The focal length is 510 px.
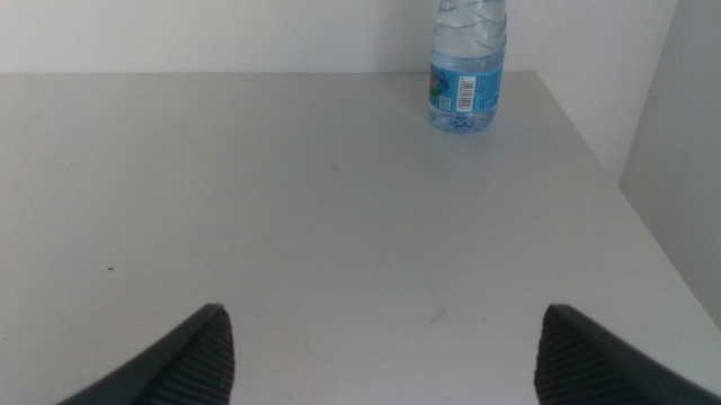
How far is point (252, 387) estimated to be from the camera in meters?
0.269

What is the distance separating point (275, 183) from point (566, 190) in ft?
0.790

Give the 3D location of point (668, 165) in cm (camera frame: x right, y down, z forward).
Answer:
(34.4, -4.0, 57.2)

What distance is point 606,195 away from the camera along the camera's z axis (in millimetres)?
417

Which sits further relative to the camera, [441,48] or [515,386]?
[441,48]

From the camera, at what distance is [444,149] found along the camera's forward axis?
47.7 centimetres

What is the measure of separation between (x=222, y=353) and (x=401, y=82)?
0.530 meters

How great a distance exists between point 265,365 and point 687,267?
18.84 inches

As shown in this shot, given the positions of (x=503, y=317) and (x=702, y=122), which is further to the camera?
(x=702, y=122)

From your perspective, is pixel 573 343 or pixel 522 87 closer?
pixel 573 343

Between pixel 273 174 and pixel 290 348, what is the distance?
186 millimetres

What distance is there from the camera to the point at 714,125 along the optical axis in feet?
1.618

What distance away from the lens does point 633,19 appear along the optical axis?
56.0 cm

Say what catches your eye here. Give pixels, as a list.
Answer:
- water bottle (466, 68)

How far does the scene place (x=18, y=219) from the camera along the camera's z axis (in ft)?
1.260

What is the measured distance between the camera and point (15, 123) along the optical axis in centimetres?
51.1

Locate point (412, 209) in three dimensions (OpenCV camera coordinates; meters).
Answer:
(0.041, 0.006, 0.398)

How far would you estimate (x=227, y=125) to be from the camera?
0.511m
